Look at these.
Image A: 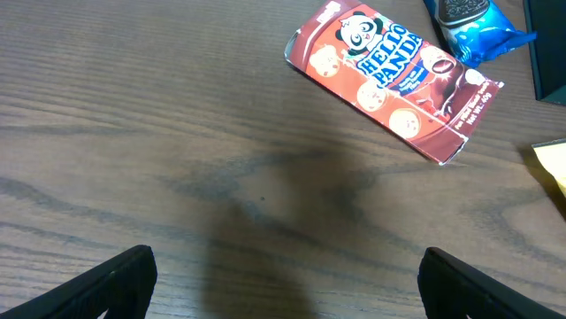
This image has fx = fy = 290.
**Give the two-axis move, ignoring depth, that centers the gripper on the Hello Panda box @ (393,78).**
7.6 cm right / 3.6 cm up

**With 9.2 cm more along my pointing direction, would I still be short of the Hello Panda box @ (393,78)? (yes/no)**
yes

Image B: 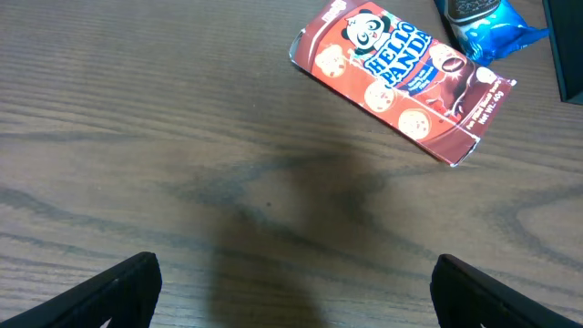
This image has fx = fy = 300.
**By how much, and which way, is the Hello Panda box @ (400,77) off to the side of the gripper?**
7.2 cm right

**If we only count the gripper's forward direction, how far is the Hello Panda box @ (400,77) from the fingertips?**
about 13.3 cm

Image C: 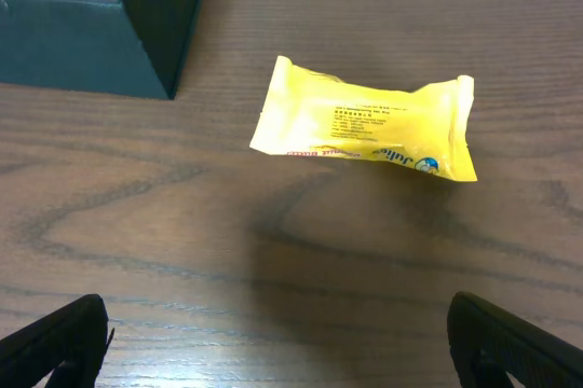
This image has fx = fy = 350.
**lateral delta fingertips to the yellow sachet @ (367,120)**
5.3 cm right

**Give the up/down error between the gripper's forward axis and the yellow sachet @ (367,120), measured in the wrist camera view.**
2.6 cm up

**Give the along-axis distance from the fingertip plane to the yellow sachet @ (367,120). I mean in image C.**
about 12.6 cm

